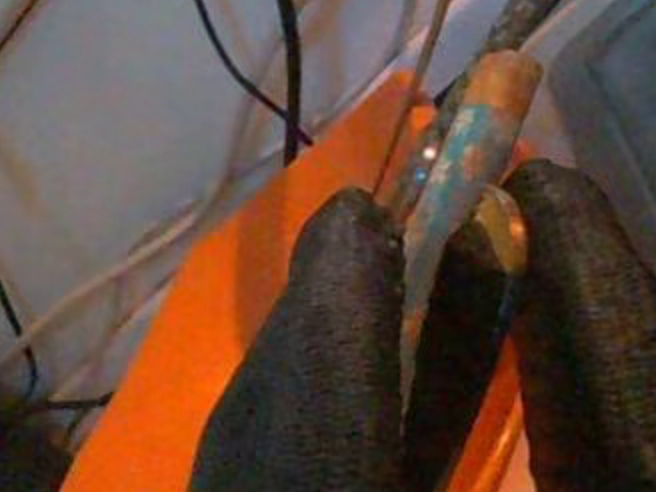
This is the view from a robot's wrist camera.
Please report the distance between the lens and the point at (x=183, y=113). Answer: 17.0 in
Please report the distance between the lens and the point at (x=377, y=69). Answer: 16.3 in
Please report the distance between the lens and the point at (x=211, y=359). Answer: 13.8 in
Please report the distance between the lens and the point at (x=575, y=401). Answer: 2.7 in
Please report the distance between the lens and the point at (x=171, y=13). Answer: 15.6 in
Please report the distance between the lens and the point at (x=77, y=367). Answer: 21.7 in
